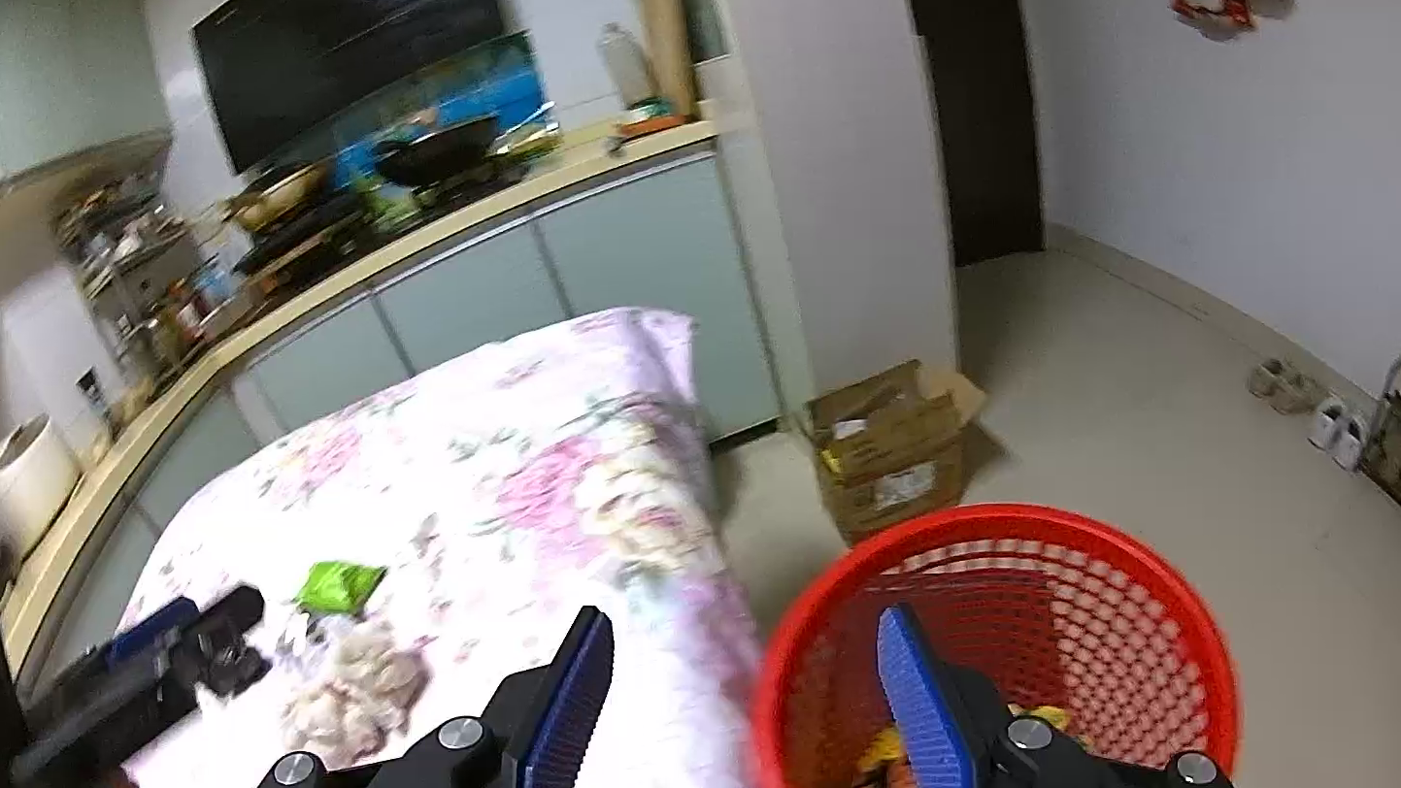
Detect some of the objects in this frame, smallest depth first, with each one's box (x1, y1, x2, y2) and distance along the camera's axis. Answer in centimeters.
1. green snack packet: [295, 561, 385, 615], 29.3 cm
2. black wok: [375, 115, 497, 188], 101.4 cm
3. cardboard box: [806, 361, 985, 542], 103.8 cm

